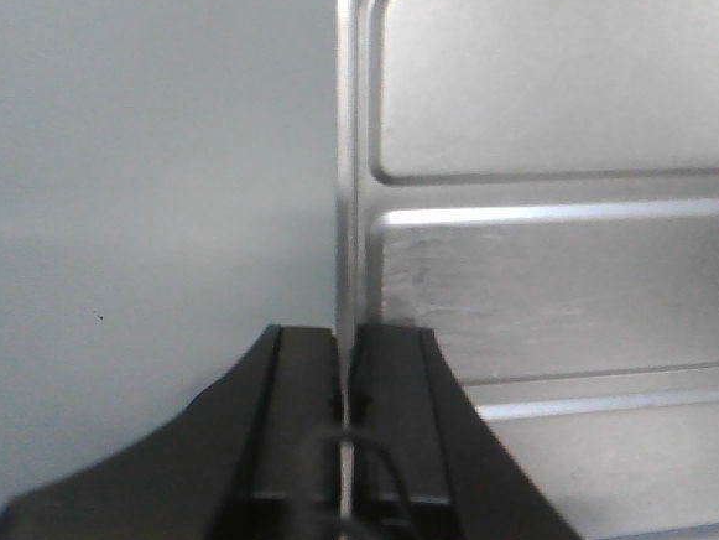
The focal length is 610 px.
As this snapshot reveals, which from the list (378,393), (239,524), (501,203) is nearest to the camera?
(239,524)

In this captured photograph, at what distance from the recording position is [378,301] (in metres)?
0.125

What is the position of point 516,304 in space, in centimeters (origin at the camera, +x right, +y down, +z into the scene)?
(3.3, 0.7, 13.1)

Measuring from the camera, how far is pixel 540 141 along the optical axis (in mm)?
122

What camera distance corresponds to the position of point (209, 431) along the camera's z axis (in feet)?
0.264

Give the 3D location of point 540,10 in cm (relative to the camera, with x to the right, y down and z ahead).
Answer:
(3.5, -5.0, 11.6)

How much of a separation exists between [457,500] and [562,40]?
90mm

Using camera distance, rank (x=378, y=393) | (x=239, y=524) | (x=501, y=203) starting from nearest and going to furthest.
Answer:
(x=239, y=524) < (x=378, y=393) < (x=501, y=203)

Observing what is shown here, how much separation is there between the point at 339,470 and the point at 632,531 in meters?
0.111

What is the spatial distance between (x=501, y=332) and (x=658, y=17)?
69 millimetres

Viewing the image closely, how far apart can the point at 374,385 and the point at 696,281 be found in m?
0.084

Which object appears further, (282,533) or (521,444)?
(521,444)

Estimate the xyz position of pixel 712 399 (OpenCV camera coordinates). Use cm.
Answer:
(8.1, 3.0, 14.6)

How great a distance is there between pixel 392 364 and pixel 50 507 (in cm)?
5.2

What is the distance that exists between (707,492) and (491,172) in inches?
3.81

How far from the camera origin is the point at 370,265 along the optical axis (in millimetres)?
123

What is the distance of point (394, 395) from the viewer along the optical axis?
0.089 m

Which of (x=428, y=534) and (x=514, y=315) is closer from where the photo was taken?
(x=428, y=534)

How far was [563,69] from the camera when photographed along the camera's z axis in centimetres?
11.9

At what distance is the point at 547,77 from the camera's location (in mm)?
119

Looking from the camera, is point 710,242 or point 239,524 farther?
point 710,242

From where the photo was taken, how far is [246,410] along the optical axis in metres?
0.086

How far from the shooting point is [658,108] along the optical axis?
4.82 inches
